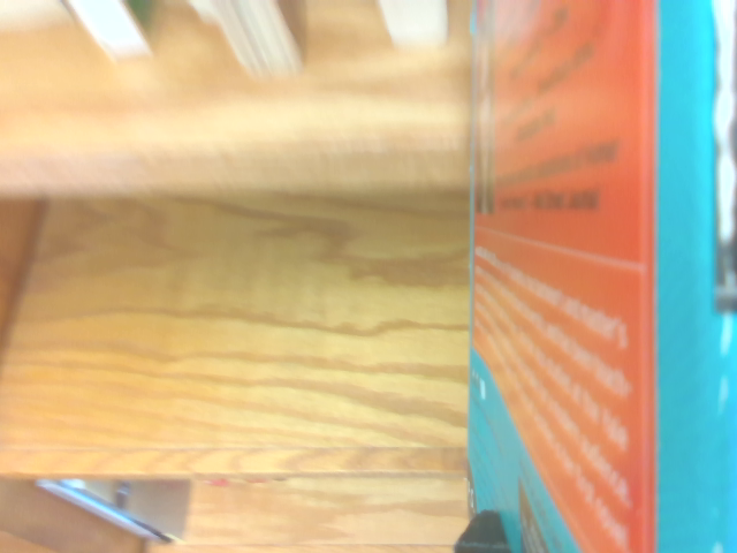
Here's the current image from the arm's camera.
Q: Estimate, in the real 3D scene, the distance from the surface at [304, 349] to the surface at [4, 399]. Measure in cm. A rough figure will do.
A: approximately 23 cm
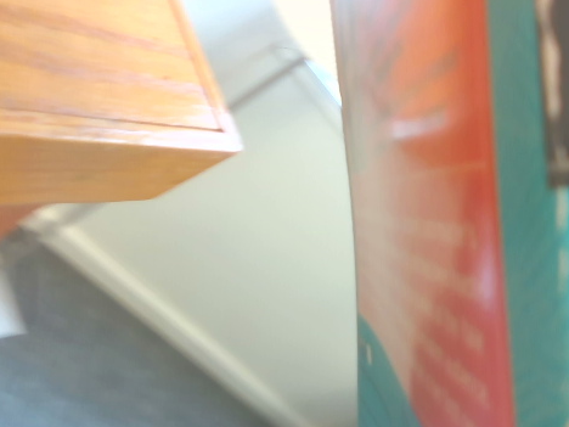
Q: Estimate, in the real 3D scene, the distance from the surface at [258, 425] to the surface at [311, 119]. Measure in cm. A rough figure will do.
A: approximately 91 cm
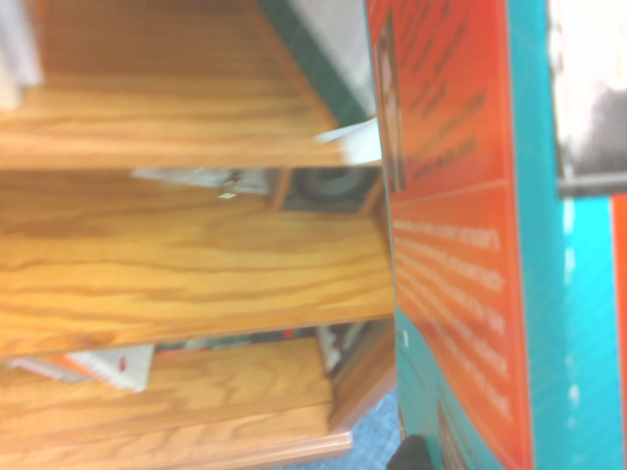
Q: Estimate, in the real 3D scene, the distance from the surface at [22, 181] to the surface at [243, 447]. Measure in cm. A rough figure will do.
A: approximately 56 cm
